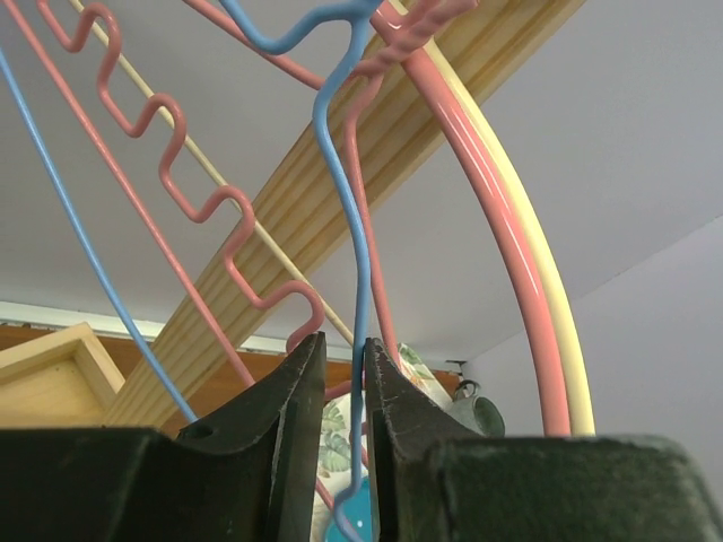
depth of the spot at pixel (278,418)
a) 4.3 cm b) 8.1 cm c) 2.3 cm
b) 8.1 cm

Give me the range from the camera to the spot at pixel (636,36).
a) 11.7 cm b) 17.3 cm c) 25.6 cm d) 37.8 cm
d) 37.8 cm

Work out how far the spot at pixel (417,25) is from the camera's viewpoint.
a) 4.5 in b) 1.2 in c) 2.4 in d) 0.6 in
a) 4.5 in

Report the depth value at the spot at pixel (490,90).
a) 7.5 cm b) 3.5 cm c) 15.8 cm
c) 15.8 cm

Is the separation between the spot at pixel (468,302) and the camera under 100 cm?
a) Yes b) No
a) Yes

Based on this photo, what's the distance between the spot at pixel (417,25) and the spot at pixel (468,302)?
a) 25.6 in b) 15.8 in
a) 25.6 in

